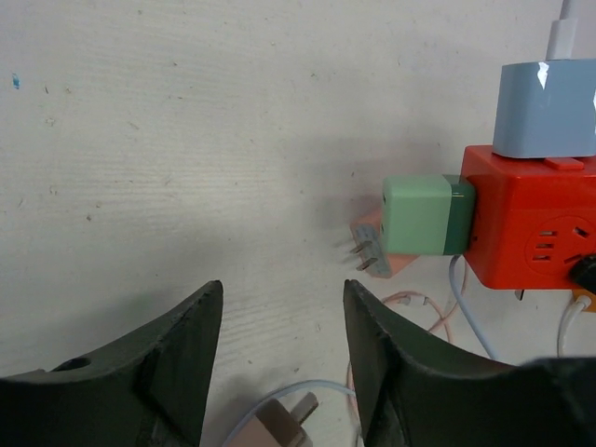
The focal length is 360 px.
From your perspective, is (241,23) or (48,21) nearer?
(48,21)

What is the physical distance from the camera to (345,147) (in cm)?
25.1

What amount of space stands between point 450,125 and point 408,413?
298mm

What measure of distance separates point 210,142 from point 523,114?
6.07 inches

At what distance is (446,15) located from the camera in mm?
318

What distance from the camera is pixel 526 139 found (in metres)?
0.163

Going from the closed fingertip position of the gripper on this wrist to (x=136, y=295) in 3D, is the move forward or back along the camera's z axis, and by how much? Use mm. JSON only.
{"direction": "forward", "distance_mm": 28}

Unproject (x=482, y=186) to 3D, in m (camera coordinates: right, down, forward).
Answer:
(0.087, -0.019, 0.176)

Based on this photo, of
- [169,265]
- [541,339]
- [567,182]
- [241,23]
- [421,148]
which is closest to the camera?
[567,182]

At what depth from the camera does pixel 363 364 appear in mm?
108

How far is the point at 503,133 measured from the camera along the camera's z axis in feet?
0.563

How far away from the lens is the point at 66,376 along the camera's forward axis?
61 millimetres

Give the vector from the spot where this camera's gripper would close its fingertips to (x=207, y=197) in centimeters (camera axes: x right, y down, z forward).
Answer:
(-4.4, -4.0, 4.8)

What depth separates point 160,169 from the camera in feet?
0.603

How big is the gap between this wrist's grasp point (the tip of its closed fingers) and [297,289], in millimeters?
79

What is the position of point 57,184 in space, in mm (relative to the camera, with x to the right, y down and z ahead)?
(-110, -19, 160)

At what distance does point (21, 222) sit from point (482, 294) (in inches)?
13.57

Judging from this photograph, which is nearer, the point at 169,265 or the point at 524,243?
the point at 524,243

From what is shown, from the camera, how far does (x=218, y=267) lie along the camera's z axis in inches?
7.82

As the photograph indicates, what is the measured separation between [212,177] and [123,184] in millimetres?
45

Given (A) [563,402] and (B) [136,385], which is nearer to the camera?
(A) [563,402]

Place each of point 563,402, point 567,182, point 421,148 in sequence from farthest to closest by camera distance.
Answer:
point 421,148
point 567,182
point 563,402

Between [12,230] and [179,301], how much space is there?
78 mm

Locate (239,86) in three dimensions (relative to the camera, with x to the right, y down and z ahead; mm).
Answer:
(-37, -81, 209)

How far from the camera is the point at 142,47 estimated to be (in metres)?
0.180

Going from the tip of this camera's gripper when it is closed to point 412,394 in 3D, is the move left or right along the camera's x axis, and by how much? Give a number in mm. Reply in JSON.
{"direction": "right", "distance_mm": 27}

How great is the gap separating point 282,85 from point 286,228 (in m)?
0.089
